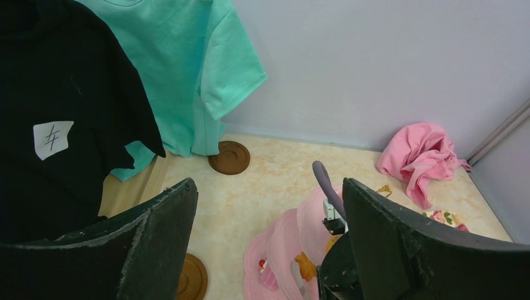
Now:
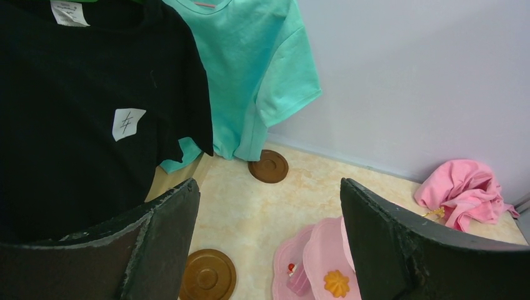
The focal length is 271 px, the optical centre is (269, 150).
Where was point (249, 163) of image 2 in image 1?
[209, 157]
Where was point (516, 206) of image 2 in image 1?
[468, 160]
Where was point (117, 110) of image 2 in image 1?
[35, 126]
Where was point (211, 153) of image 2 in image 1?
[163, 154]
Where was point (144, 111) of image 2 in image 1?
[72, 122]
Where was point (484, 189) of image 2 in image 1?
[438, 149]
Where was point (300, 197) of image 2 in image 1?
[265, 184]
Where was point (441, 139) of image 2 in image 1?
[395, 107]
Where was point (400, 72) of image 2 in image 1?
[347, 45]
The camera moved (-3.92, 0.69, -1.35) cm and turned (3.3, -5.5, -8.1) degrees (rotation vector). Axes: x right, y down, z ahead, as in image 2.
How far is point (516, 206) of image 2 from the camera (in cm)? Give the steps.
In image 1: (468, 160)
Lens distortion: small
Without the rotation = (468, 160) rotated by (-3.3, 5.5, 8.1) degrees = (508, 210)
Disparity in x = 508 - 516 = -8 px, too small to triangulate
Estimated depth ≈ 84.7 cm
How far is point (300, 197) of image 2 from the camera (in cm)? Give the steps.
In image 1: (265, 184)
Lens distortion: small
Without the rotation = (265, 184) rotated by (-3.3, 5.5, 8.1) degrees = (285, 201)
Disparity in x = 285 - 300 = -15 px
Pixels from centre = 285 - 269 = 16 px
Depth = (focal length * move right - pixels from centre * move ahead) / disparity = (271 * (-3.92) - 16 * (-1.35)) / (-15) = (-1062.32 - (-21.6)) / (-15) = -1040.72 / (-15) = 69.4 cm
